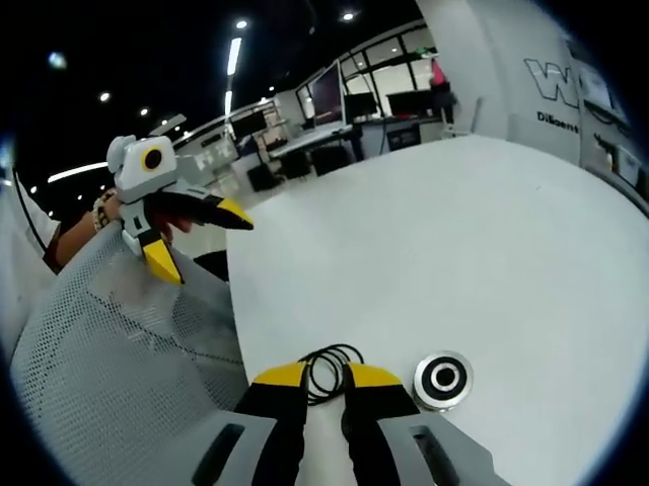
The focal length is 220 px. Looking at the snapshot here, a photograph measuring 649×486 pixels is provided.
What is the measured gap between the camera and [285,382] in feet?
0.27

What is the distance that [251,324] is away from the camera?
0.702ft

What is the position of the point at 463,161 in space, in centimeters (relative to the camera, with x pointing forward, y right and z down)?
(45.1, 36.9, -26.1)

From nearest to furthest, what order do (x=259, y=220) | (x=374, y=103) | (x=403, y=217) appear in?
(x=403, y=217) → (x=259, y=220) → (x=374, y=103)

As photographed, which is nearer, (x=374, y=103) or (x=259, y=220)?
(x=259, y=220)

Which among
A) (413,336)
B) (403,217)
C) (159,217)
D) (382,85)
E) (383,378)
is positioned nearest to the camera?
(383,378)

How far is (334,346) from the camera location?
6.71 inches

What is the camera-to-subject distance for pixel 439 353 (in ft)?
0.40

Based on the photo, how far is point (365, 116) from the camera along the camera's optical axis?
2162mm

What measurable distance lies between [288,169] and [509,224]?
329.6cm

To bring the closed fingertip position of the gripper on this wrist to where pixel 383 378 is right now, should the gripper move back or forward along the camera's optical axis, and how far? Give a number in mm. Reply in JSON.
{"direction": "back", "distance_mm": 42}

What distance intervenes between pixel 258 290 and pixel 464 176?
45.8cm

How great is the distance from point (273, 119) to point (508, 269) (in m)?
5.21

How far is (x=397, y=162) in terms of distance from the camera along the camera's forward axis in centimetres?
53.3

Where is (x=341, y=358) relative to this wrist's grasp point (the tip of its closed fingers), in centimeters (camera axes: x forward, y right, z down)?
(3.4, 0.7, 2.0)

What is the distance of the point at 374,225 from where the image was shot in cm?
30.3

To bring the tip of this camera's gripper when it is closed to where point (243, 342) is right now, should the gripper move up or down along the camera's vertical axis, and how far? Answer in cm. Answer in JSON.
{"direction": "down", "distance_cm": 2.5}

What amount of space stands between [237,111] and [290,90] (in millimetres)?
1364

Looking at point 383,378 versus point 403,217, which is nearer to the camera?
point 383,378

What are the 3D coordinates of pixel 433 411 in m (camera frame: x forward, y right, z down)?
(0.104, 0.072, 0.104)

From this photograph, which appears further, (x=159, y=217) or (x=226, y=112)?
(x=226, y=112)

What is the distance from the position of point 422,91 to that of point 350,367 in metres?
3.17

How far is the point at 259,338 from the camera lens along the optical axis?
19.7 centimetres

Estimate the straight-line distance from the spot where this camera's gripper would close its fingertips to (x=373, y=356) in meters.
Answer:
0.05

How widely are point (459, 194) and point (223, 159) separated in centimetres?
545.2

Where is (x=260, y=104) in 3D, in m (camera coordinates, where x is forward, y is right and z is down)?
(4.029, -1.618, -3.701)

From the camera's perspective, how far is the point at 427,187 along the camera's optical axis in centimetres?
36.3
